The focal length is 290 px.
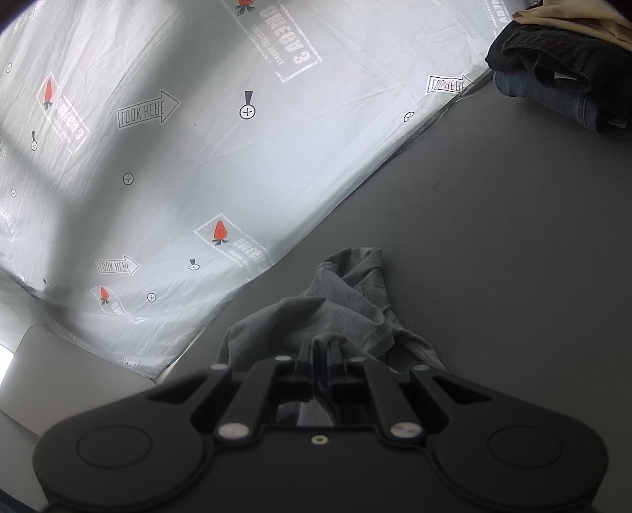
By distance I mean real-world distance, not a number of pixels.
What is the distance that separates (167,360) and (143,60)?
898mm

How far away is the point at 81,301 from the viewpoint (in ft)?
2.230

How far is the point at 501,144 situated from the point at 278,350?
0.445m

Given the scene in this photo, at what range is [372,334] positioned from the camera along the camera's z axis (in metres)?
0.295

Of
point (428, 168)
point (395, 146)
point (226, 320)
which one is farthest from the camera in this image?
point (226, 320)

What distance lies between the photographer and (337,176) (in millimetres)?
580

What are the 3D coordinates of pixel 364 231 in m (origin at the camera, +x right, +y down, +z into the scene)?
(0.072, -0.069, 0.504)

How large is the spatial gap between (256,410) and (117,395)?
3.430 ft

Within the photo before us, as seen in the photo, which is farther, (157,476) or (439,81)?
(439,81)

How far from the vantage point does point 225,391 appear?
0.080m

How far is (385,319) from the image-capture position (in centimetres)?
30.2

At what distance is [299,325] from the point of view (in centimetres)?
38.5

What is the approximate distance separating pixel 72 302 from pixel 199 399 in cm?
97.9

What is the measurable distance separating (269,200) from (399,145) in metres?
0.293

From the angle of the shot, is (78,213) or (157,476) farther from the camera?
(78,213)

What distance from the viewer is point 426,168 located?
0.468 meters

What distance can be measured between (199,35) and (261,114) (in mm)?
199

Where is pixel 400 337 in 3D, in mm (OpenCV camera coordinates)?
(85, 73, 310)

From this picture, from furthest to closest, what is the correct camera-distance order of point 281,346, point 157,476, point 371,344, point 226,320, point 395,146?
point 226,320 > point 395,146 > point 281,346 > point 371,344 > point 157,476

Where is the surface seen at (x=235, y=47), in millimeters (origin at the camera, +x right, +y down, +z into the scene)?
(-148, -376, 375)

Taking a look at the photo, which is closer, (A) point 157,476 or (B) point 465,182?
(A) point 157,476

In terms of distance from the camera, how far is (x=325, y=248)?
568 millimetres

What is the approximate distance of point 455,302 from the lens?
288 mm
